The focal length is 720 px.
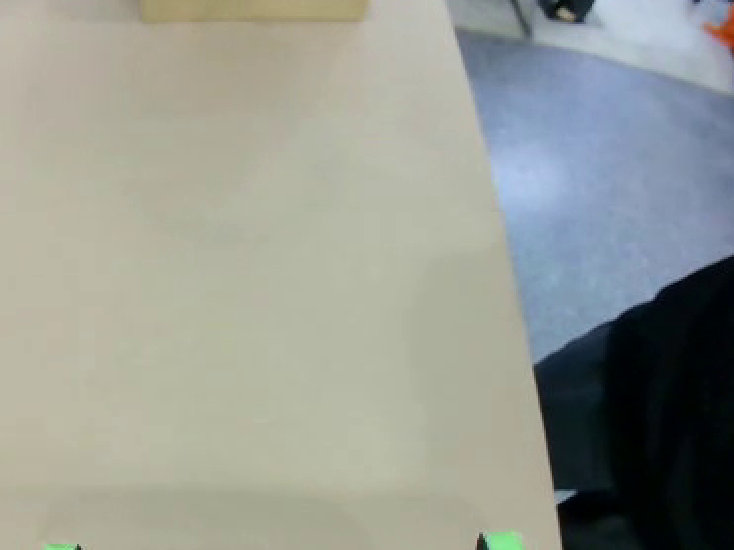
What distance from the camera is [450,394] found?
0.579 m

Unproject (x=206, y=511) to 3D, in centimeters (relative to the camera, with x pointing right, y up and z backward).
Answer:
(-11.1, -16.6, -48.1)

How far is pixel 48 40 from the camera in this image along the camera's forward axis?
2.145ft

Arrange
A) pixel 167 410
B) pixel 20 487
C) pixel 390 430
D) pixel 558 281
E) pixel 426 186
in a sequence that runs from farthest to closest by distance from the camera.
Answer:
pixel 558 281 > pixel 426 186 > pixel 390 430 > pixel 167 410 > pixel 20 487

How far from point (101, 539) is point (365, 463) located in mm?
202

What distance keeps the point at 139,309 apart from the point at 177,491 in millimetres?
147

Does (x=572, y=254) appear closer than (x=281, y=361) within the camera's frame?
No

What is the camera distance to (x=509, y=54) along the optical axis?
2.269m

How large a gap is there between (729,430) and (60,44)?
28.85 inches

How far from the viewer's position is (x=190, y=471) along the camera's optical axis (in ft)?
1.615

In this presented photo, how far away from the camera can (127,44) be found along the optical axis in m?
0.674

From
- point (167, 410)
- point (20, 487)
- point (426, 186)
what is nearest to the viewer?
point (20, 487)

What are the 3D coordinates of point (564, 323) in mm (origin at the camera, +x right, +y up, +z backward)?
(510, -116, -1811)

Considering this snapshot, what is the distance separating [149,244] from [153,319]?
0.225ft

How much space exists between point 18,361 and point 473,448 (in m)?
0.361

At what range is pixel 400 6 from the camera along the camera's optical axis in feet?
2.649

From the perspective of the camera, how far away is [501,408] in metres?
0.586

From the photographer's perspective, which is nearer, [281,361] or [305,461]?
[305,461]

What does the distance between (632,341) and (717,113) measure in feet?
7.282

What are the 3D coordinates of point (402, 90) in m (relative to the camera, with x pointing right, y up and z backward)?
(0.040, 0.192, -0.736)

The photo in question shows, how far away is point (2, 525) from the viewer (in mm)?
434

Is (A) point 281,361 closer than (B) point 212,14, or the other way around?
(A) point 281,361

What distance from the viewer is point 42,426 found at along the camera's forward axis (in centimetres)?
47.7
